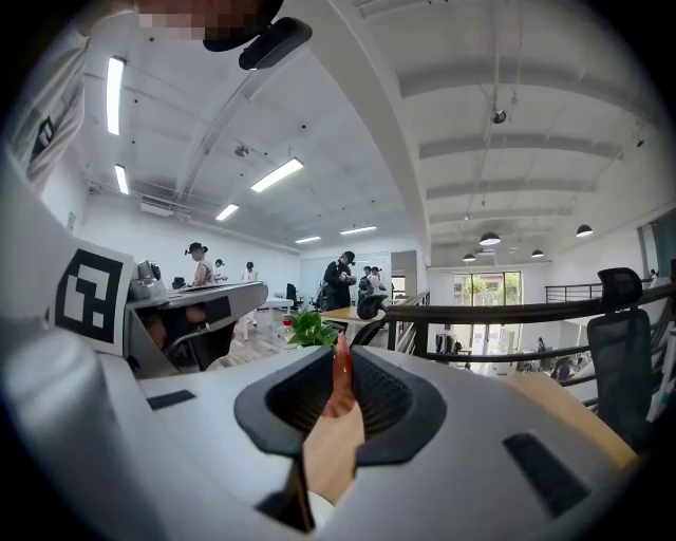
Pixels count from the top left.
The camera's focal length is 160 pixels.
Input: Give the depth of pixel (394, 202) relative to the camera.
Output: About 4.86 m.
Input: Give the depth of pixel (446, 168) relative to the camera.
Output: About 3.03 m.
Input: Give the depth of pixel (288, 197) relative to the camera.
Output: About 4.67 m.
Input: Give the depth of pixel (284, 174) relative to the camera.
Output: About 2.37 m.
